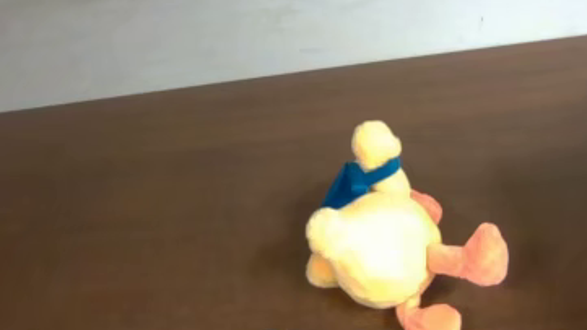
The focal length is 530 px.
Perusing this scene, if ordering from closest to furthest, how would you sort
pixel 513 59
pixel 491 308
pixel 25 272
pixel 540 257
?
pixel 491 308 → pixel 540 257 → pixel 25 272 → pixel 513 59

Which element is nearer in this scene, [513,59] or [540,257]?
[540,257]

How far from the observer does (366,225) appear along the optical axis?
0.289 m

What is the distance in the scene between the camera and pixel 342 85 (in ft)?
1.903

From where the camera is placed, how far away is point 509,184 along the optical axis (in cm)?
38.9

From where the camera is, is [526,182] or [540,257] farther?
[526,182]

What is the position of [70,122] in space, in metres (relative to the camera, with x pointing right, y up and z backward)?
(-0.258, 0.049, -0.617)

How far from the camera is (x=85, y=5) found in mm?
603

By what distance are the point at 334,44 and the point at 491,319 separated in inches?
15.49

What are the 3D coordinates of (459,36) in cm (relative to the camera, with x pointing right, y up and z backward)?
(18.7, 14.4, -59.4)

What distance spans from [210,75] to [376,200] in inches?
15.21

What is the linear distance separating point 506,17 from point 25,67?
56.6 cm

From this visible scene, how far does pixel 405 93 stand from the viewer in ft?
1.772

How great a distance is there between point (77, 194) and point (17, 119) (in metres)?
0.239

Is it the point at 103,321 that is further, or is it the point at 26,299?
the point at 26,299

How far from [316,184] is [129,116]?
0.280m

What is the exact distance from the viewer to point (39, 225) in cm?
45.1

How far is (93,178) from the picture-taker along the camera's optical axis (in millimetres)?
502

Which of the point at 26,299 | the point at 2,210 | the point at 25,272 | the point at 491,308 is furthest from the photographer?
the point at 2,210

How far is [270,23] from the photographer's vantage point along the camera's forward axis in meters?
0.599

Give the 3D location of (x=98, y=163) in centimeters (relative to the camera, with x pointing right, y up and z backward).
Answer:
(-19.3, 0.1, -52.5)

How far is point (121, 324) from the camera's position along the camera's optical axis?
1.106 ft

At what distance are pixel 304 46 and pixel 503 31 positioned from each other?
0.222 meters
